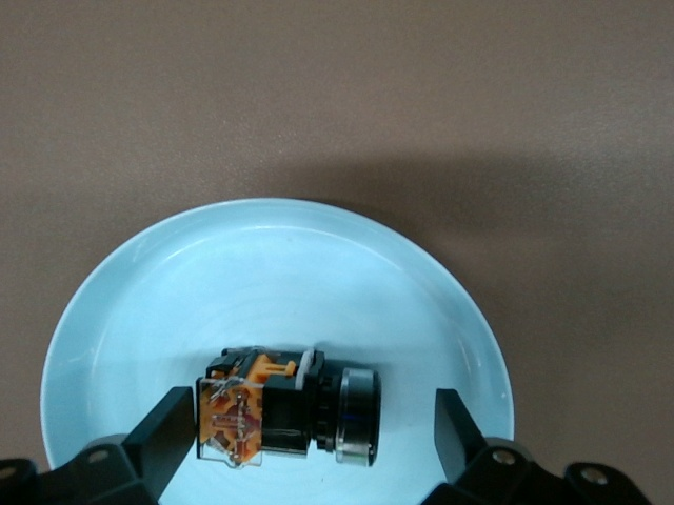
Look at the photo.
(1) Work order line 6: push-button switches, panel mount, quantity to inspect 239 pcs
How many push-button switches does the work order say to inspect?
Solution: 239 pcs
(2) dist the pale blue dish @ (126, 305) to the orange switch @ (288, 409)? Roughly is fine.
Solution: Approx. 8 cm
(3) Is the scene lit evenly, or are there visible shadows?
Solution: There are visible shadows, including a soft dark one on the brown surface to the upper right.
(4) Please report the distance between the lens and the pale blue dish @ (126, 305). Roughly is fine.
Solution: Approx. 16 cm
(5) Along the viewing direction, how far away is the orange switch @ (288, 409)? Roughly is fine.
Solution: Approx. 14 cm
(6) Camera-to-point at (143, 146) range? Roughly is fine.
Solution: Approx. 16 cm
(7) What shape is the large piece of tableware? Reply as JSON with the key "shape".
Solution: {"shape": "round"}
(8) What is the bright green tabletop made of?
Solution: The surface is brown, not bright green; its material isn't clear.
